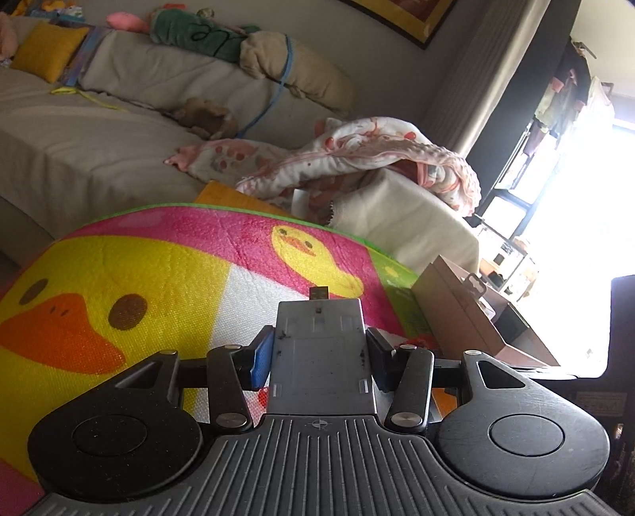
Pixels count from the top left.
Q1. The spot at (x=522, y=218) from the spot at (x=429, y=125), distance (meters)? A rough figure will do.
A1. 2.13

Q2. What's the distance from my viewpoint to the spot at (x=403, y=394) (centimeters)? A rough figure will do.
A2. 7

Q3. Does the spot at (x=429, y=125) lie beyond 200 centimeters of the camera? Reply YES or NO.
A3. NO.

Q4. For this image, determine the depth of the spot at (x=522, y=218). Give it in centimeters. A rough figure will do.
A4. 235

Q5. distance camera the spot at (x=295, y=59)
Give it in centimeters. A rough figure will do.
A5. 86

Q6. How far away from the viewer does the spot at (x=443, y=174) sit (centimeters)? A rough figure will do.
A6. 51

